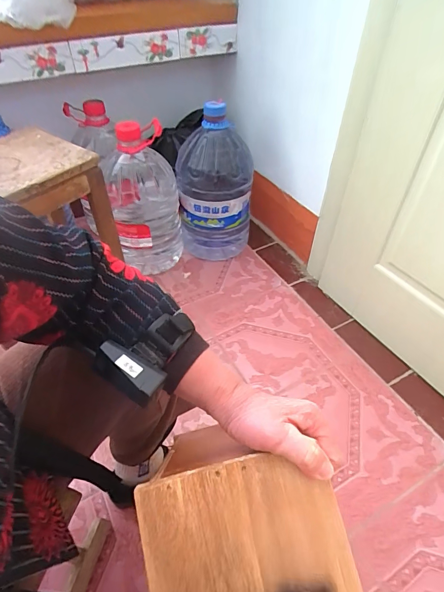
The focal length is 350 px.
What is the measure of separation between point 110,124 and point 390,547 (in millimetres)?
1225

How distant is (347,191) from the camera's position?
906 mm

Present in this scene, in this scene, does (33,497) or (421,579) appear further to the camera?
(421,579)

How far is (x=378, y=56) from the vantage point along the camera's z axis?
698 mm

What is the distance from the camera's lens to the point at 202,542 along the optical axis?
0.272m

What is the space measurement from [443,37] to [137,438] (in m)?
0.804

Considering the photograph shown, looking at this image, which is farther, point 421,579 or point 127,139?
point 127,139

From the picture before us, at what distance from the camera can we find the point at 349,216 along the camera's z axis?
3.069ft

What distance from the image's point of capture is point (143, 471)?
625mm

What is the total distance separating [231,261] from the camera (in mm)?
1142

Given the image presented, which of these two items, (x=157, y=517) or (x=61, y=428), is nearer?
(x=157, y=517)

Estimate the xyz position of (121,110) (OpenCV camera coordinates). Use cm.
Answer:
(-30.1, -55.8, 105.1)

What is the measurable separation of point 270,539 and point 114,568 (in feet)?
1.585

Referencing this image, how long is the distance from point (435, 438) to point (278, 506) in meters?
0.654

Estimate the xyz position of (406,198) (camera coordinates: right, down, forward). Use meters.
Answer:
(0.419, -0.221, 0.795)

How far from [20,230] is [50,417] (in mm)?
242

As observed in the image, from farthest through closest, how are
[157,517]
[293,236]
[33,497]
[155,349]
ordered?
[293,236] → [33,497] → [155,349] → [157,517]

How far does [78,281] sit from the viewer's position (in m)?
0.317

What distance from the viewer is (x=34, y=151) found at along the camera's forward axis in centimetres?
70.7

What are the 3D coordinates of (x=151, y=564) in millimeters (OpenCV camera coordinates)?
(-54, 205, 266)

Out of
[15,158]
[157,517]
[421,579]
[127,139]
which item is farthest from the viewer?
[127,139]

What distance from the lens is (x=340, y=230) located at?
97.2cm
